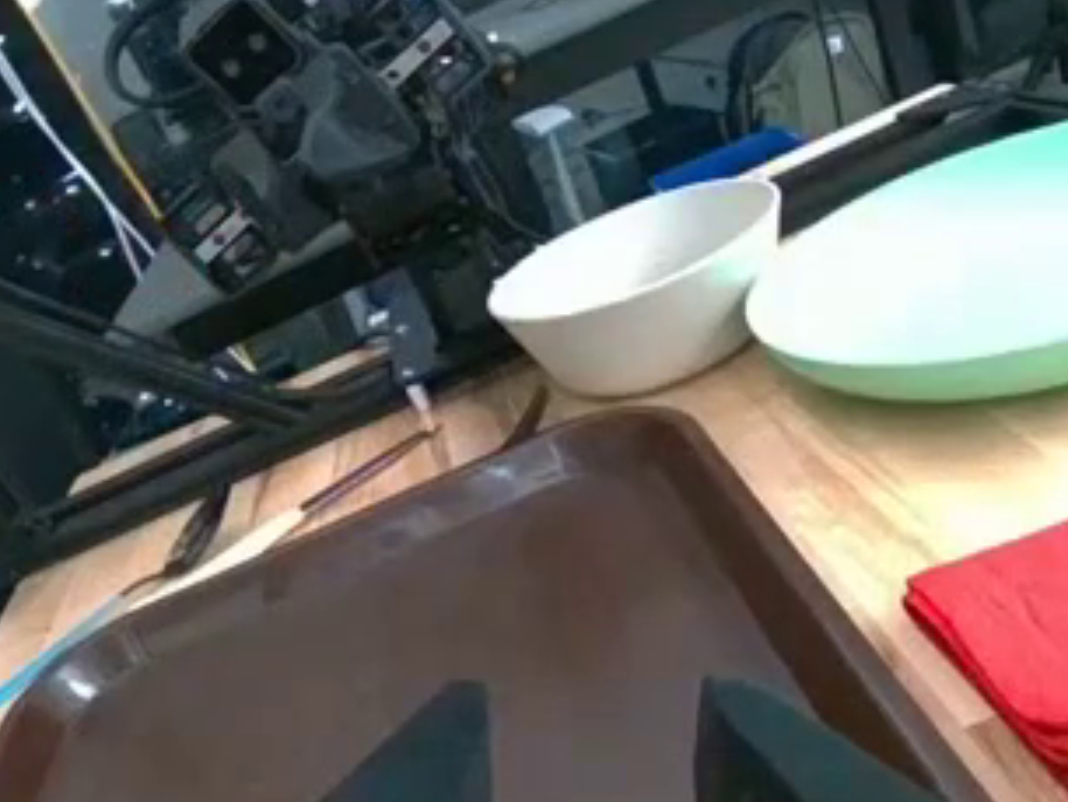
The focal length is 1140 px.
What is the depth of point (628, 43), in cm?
100.8
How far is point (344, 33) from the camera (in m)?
0.570
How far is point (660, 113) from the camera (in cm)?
339.5
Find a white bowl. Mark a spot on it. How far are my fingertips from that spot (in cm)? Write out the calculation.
Where the fingertips would meet: at (591, 723), depth ≈ 10.9 cm
White bowl: at (618, 302), depth ≈ 56.0 cm
Ahead = object depth - fingertip depth = 56.0 - 10.9 = 45.1 cm
Right of the fingertips ≈ 5.7 cm
Down from the fingertips ≈ -13.0 cm
Total distance = √(ahead² + right² + down²) = √(45.1² + 5.7² + (-13.0)²) = 47.3 cm
